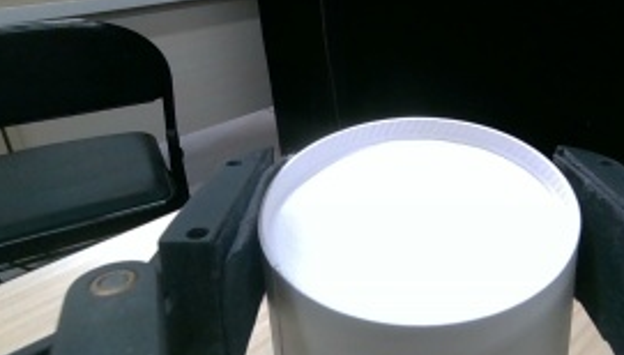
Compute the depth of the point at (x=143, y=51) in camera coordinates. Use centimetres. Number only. 86.2
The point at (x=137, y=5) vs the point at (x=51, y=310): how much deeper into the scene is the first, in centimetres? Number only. 103.2
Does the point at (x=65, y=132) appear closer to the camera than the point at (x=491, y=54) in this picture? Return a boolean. false
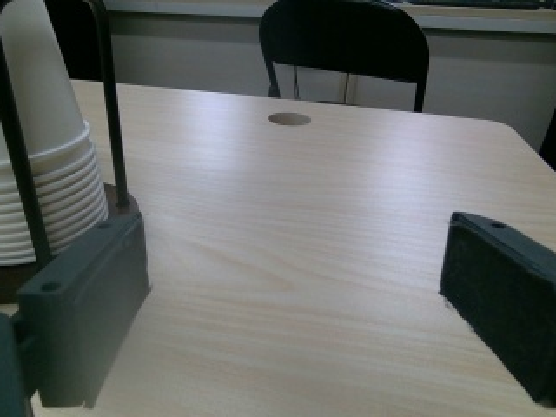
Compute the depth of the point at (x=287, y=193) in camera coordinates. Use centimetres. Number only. 28.0
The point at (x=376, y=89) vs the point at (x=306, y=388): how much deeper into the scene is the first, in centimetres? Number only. 133.3
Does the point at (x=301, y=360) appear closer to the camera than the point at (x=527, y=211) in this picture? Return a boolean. true
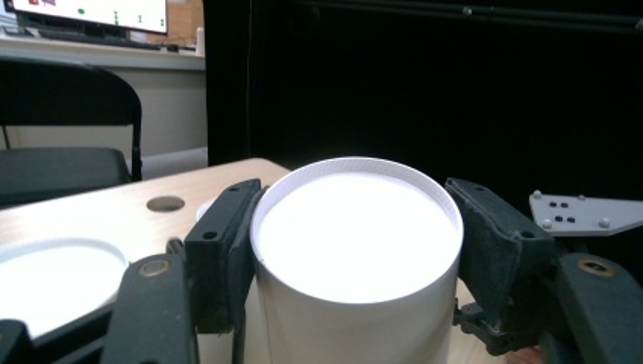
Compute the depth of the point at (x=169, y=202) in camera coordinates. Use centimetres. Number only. 47.2
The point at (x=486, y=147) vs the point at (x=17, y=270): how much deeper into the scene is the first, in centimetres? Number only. 68.6
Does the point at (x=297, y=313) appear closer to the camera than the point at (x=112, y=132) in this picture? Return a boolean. true
